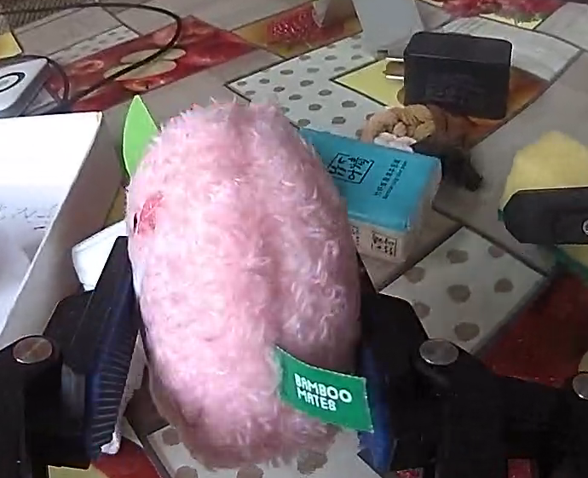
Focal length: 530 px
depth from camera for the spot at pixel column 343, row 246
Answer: That's 3.5 inches.
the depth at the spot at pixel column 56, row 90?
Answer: Its depth is about 14.5 inches.
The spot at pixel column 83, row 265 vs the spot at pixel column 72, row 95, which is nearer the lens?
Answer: I'd say the spot at pixel column 83, row 265.
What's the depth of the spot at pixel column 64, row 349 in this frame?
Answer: About 3.1 inches.
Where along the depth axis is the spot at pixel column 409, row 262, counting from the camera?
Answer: 8.5 inches, roughly.
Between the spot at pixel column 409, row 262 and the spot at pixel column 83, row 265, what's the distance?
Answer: Roughly 5.0 inches in a straight line.
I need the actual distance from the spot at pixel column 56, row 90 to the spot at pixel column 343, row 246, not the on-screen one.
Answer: Straight line: 14.2 inches.
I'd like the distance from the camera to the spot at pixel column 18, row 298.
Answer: Its depth is about 6.2 inches.
